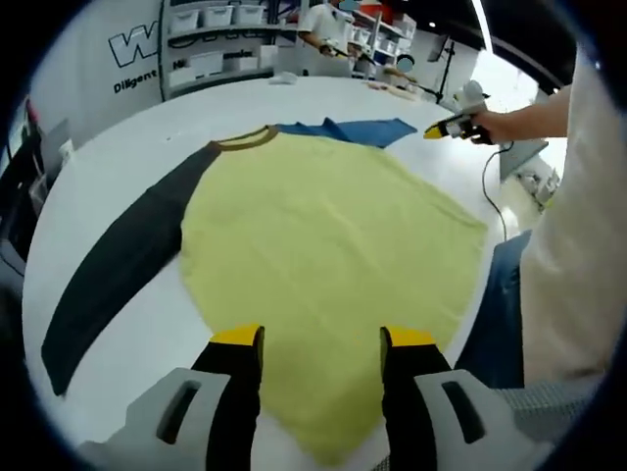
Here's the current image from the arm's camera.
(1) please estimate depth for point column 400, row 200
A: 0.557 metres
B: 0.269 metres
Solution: B: 0.269 metres
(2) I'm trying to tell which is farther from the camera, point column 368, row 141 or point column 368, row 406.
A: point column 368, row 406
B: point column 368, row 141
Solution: B: point column 368, row 141
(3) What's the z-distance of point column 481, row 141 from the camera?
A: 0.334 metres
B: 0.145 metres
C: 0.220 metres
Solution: A: 0.334 metres
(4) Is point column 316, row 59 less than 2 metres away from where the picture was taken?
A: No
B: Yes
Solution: B: Yes
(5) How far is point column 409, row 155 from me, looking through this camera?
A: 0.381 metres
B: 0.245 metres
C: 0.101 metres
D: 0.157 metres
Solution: A: 0.381 metres
